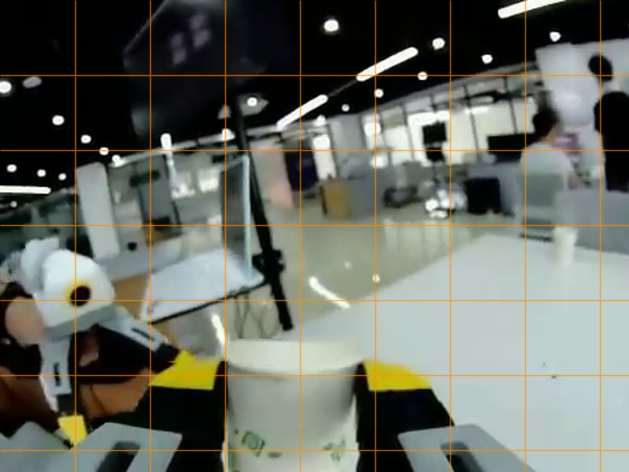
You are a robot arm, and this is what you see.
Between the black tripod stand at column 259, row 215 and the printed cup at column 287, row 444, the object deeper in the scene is the black tripod stand.
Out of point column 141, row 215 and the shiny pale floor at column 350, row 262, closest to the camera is the shiny pale floor at column 350, row 262.
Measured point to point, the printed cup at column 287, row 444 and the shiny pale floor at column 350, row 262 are 3.42 m apart.
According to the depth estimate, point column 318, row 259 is 3.74 m from the camera.
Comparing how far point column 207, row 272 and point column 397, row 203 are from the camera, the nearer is point column 207, row 272.
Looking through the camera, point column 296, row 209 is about 5.70 m away.
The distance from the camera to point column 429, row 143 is 4.34 m.
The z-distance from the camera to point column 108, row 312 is 0.22 m.
